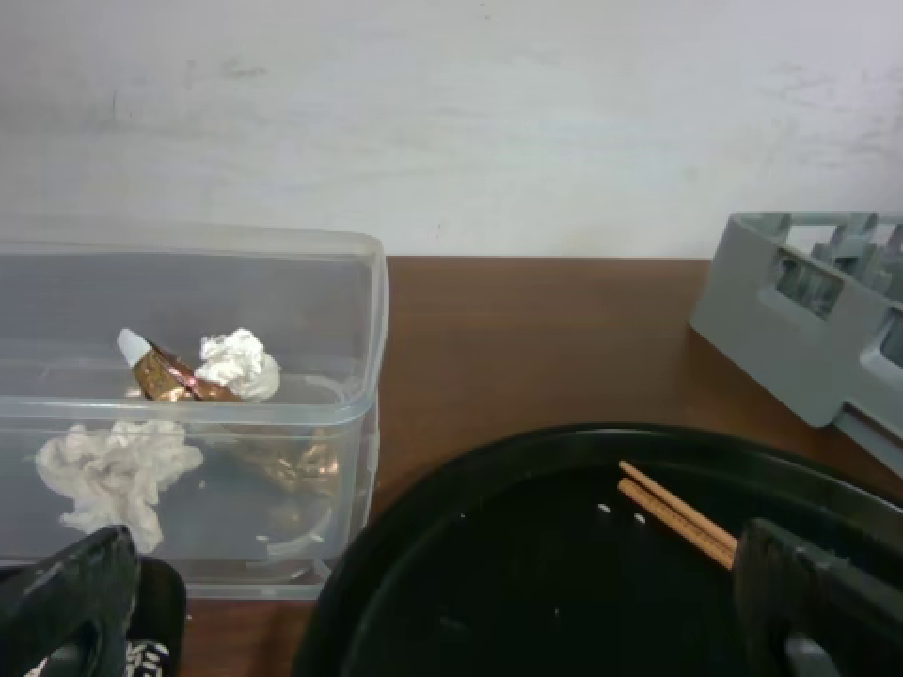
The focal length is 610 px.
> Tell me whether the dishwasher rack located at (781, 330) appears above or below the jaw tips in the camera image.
above
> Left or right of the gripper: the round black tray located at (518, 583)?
right
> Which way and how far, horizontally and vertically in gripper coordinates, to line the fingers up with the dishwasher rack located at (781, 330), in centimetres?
right: 25.2 / down: 11.9
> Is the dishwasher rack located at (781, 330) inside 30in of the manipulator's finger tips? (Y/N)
Y
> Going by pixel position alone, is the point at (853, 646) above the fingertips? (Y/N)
N
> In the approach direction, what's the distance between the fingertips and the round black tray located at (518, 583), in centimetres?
13.9
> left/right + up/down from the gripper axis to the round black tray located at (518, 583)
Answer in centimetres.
right: 3.7 / down: 16.0
